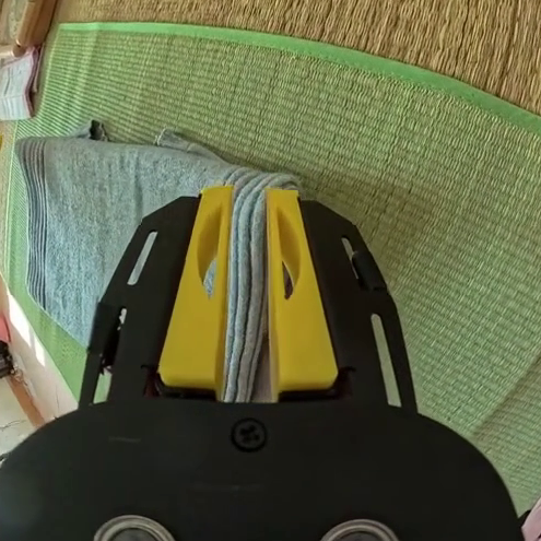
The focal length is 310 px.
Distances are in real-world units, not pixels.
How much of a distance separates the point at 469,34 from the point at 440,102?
0.215 ft

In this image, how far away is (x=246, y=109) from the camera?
27.5 cm

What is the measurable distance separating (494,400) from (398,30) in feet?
1.115

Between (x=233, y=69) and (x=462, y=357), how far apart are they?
35.6cm

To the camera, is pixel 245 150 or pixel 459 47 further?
pixel 245 150

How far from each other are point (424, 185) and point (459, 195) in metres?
0.030

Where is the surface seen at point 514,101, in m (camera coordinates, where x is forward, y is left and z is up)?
(0.172, -0.196, 0.118)

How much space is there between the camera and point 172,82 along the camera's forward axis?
0.306 meters

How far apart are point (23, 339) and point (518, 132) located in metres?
3.638

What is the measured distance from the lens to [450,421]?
10.35 inches

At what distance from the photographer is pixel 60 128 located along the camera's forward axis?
0.447 metres

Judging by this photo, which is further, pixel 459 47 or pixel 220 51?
pixel 220 51

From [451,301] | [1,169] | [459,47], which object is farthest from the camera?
[1,169]

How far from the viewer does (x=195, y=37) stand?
0.901 feet

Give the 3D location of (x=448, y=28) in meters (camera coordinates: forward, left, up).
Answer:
(0.172, -0.151, 0.183)

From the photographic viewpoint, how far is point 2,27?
0.451 meters

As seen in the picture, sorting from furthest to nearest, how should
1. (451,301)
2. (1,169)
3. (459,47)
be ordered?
(1,169) > (451,301) > (459,47)

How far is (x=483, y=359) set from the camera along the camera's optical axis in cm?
23.7

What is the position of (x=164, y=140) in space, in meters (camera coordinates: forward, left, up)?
(0.311, 0.120, 0.142)

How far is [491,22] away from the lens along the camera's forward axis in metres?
0.154

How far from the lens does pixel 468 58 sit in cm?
17.6

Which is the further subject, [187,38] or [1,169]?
[1,169]
